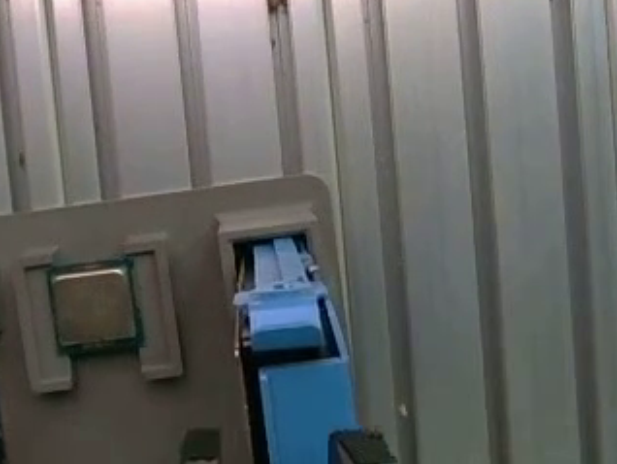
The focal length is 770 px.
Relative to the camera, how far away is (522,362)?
353 mm

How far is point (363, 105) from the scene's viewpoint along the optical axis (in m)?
0.33

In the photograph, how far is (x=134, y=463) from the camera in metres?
0.34

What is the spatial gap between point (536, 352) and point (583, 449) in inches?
1.91

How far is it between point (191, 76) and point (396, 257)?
12.0 cm

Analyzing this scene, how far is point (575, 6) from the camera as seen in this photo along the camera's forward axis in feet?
1.10

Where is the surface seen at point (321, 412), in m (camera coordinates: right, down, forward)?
(0.003, 0.041, 0.181)

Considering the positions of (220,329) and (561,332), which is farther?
(561,332)

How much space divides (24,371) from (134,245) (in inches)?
3.04

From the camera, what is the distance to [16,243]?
0.32 m

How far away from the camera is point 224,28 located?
1.066ft

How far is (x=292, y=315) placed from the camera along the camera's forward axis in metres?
0.18

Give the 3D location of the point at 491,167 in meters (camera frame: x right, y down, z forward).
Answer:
(0.078, -0.028, 0.341)

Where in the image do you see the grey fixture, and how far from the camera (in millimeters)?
[99, 426], 334 millimeters

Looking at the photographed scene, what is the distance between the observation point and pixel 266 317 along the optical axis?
0.18 metres

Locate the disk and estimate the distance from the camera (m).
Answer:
(297,373), 0.180 m

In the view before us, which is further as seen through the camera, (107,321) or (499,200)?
(499,200)

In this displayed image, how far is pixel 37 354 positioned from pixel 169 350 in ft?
0.18
